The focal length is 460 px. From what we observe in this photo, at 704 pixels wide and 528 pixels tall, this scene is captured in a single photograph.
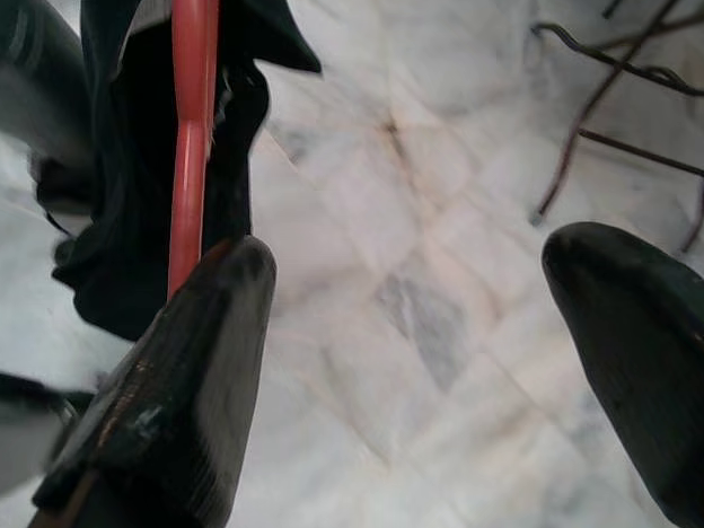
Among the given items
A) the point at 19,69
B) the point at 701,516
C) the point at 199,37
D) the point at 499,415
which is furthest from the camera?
the point at 499,415

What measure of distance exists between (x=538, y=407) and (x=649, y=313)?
38.93 inches

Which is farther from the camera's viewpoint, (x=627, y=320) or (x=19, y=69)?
(x=19, y=69)

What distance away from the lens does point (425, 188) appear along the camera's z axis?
1.01 metres

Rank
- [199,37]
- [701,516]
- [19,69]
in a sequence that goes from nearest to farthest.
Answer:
[701,516]
[199,37]
[19,69]

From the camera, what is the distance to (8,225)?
0.74 m

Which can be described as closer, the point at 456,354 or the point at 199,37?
the point at 199,37

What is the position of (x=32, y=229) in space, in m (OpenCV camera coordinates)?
(-0.535, -0.058, 0.747)

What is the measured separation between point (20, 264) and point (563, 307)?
34.02 inches

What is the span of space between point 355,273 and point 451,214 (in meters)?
0.28

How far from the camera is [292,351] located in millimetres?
824

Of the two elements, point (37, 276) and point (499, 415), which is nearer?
point (37, 276)

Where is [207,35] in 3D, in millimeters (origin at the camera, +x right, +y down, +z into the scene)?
(-47, -74, 145)

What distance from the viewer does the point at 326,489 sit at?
0.78 metres

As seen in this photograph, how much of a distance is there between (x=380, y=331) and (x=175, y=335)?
0.84m

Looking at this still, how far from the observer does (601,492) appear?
93.2cm

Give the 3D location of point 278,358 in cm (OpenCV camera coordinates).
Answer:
(-13.3, 16.9, 81.2)

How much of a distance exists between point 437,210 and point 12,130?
811 mm

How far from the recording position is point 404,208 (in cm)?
98.2

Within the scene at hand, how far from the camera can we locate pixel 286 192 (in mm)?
906

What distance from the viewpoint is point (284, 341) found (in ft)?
2.71

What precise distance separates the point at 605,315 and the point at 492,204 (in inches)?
40.64

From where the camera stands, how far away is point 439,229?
994 mm
